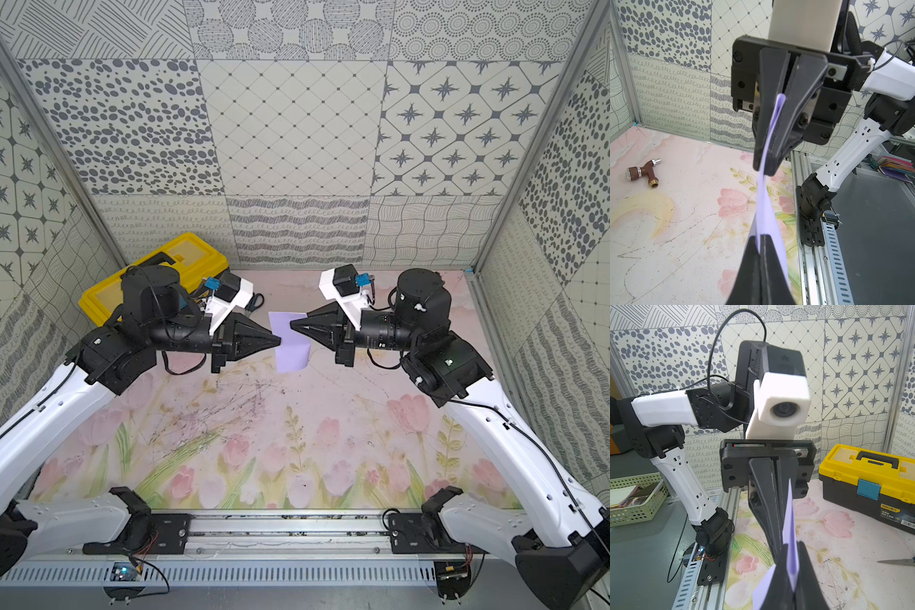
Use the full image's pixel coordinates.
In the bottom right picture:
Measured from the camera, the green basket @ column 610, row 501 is 0.835 m away.
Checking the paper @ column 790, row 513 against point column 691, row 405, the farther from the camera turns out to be point column 691, row 405.
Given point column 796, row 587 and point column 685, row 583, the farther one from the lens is point column 685, row 583.
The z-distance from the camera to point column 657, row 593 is 0.526 m.
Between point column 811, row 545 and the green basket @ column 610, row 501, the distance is 0.839 m.
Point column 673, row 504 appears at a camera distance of 0.818 m.
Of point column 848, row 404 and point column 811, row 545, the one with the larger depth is point column 848, row 404.
